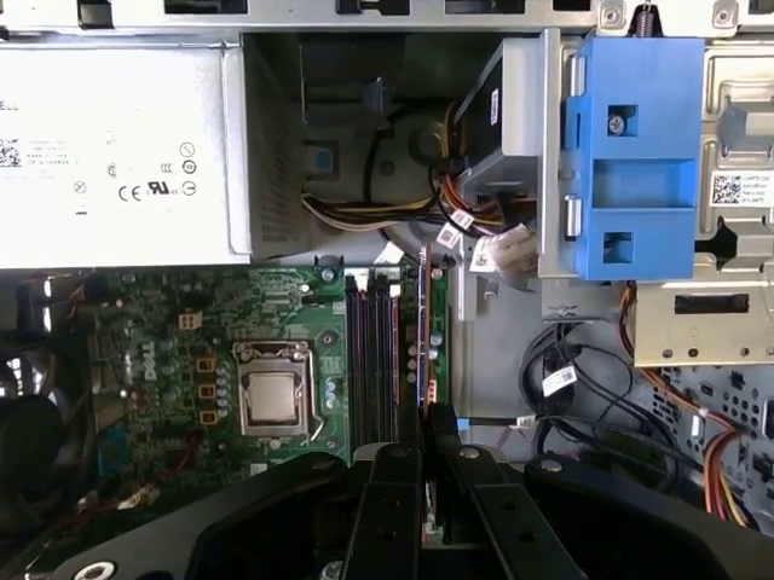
- How wide is the blue drive cage at pixel (633, 127) from the gripper's point of view (inches)?
- Close to 1.7 inches.
- length the blue drive cage at pixel (633, 127) please
I need it in inches.
- My estimate is 3.2 inches.
- Tell me the distance from the viewpoint to the blue drive cage at pixel (633, 127). I need it in inches.
- Estimated at 6.4 inches.
